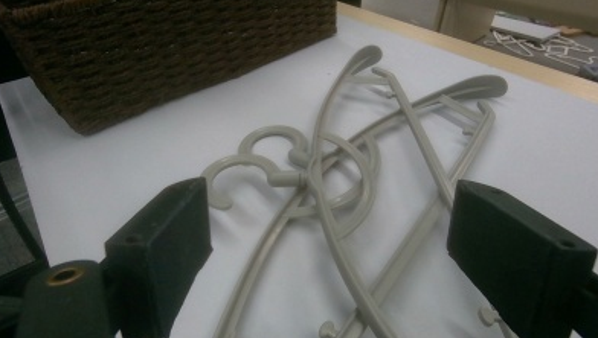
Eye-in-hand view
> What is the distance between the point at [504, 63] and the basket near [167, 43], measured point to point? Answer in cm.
44.3
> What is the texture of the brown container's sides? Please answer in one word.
Woven
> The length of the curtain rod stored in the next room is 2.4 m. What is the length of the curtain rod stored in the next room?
It is 2.4 m.
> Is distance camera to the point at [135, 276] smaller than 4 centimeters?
nope
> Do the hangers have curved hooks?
Yes, the hangers have curved hooks.
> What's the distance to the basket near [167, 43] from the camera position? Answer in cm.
35.2
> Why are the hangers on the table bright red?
They are grey, not red.
